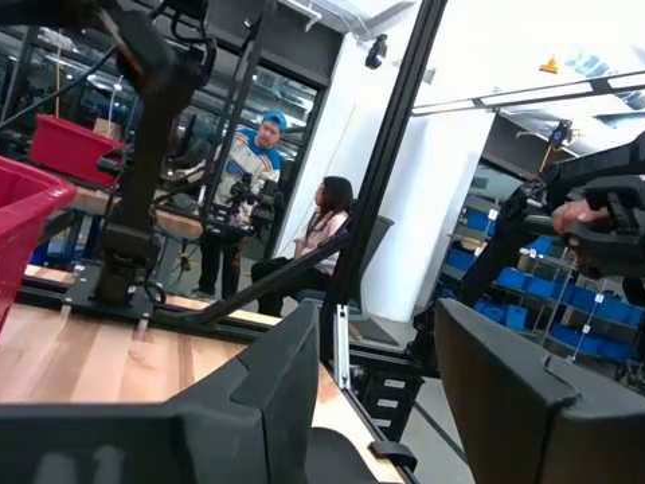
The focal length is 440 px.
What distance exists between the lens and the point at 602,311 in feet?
17.325

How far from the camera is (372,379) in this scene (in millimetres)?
867

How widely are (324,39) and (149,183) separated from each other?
223.81 inches

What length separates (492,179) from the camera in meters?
5.755

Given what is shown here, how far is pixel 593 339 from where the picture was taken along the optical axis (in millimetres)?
5289

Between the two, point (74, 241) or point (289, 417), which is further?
point (74, 241)

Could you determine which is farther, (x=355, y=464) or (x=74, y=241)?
(x=74, y=241)

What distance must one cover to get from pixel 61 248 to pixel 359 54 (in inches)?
160.55

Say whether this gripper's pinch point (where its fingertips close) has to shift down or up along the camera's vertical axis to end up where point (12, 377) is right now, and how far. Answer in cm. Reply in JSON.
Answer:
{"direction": "down", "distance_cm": 12.4}

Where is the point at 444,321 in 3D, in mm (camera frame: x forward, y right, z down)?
(97, 28, 18)

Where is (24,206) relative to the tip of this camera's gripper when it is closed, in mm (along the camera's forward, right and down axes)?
(230, -242, -47)

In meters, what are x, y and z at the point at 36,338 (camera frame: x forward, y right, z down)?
(0.569, -0.366, 0.123)

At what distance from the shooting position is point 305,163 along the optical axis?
18.020ft

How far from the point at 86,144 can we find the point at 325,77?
13.028ft

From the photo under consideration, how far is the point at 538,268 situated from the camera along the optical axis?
5.649 meters

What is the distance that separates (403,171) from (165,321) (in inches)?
182.86

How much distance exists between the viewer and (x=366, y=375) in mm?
861

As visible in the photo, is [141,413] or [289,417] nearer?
[141,413]

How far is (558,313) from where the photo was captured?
551.5cm

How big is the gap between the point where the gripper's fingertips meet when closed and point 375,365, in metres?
0.793

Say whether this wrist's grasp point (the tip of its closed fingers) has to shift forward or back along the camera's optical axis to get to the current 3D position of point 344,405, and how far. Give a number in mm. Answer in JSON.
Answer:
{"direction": "forward", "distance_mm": 550}

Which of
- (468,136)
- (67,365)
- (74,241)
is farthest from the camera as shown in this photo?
(468,136)

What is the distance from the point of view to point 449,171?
5034mm

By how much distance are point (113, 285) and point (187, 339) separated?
143 mm

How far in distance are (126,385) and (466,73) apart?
426.6 centimetres

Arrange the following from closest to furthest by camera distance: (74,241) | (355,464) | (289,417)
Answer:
(289,417)
(355,464)
(74,241)

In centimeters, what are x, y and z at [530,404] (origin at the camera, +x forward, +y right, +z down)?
(6.1, 3.0, 2.3)
